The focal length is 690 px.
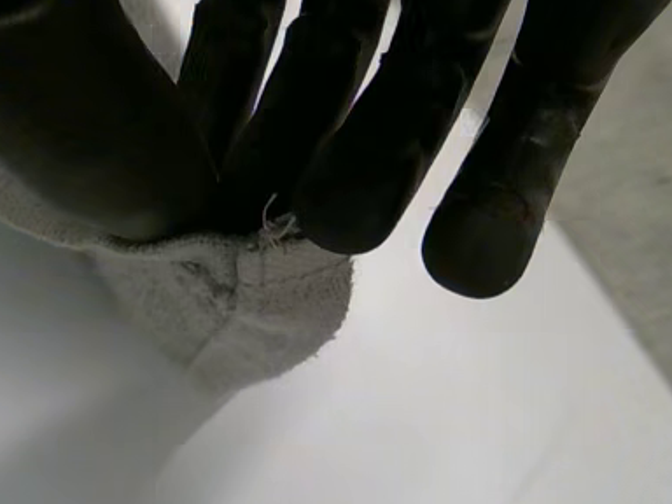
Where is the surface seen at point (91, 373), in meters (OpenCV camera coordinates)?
(-0.115, 0.057, 0.312)

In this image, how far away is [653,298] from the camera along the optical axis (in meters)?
0.727

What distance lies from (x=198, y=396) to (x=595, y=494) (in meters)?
0.355

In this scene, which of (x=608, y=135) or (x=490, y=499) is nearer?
(x=490, y=499)

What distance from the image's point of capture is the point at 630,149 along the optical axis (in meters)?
0.700

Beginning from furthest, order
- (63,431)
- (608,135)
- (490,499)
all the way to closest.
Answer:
(608,135), (490,499), (63,431)

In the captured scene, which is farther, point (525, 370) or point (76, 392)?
point (525, 370)

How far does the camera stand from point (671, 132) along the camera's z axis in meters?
0.677

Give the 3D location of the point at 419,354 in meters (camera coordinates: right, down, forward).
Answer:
(0.056, 0.070, 0.476)

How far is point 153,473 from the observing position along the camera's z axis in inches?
12.00

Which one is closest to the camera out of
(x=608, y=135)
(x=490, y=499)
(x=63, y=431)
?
(x=63, y=431)

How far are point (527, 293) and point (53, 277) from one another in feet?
1.415

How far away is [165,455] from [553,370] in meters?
0.377

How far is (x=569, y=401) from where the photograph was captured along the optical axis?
22.90 inches

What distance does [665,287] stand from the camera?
718mm

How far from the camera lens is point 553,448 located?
0.532 m

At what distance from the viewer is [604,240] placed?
2.420ft

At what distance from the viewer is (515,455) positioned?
0.493 meters

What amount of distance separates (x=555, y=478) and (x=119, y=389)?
13.57 inches

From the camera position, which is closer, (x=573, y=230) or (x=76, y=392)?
(x=76, y=392)

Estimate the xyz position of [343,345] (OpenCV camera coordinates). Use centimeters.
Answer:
(0.4, 5.9, 43.2)

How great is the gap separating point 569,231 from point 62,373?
58.5 cm

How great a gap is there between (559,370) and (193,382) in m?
0.361
